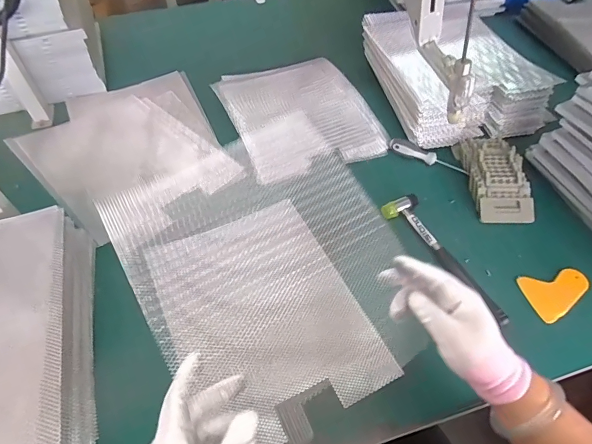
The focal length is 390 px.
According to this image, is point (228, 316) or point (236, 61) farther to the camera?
point (236, 61)

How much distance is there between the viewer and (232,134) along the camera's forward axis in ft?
2.442

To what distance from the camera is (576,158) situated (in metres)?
0.601

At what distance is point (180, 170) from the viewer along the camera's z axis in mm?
714

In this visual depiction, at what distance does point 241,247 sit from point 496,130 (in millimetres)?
587

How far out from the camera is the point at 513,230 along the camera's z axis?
617 mm

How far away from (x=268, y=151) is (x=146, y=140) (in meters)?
0.249

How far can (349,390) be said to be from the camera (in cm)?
47.4

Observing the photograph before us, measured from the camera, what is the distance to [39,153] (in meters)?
0.710

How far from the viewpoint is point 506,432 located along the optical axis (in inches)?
15.34

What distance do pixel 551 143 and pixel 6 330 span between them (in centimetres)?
81.2

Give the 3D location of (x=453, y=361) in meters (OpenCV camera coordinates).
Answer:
(0.154, 0.136, 0.377)

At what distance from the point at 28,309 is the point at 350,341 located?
0.383 metres

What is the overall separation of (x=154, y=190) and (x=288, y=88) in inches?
14.57

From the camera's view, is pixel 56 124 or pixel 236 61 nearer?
pixel 56 124

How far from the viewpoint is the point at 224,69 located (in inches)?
44.95

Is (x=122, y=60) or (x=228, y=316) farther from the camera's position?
(x=122, y=60)

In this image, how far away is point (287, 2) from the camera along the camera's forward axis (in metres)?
1.126

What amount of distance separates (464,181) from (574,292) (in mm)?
237

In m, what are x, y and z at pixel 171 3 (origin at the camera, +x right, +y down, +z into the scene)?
(-0.710, -1.249, 2.202)

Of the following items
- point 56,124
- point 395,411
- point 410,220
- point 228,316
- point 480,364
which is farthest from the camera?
point 56,124

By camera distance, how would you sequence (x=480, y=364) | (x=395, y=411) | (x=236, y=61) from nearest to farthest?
(x=480, y=364) → (x=395, y=411) → (x=236, y=61)

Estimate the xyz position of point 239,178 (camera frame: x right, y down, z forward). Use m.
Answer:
(-0.102, -0.079, 0.696)
